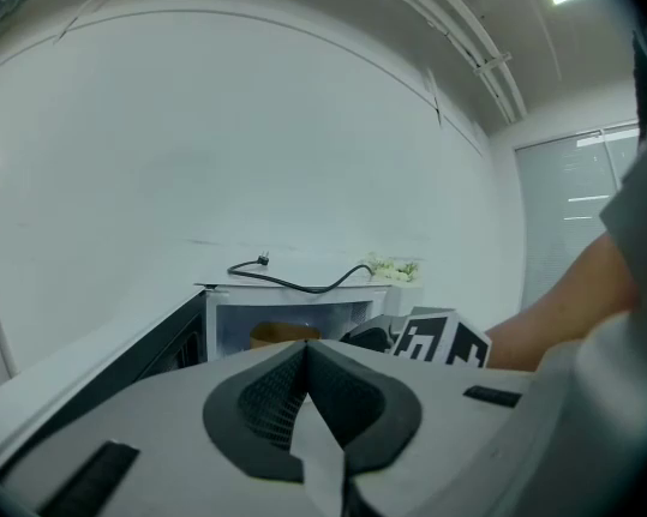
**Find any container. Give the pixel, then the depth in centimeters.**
column 282, row 332, 48.9cm

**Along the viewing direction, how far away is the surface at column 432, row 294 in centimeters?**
Around 100.8cm.

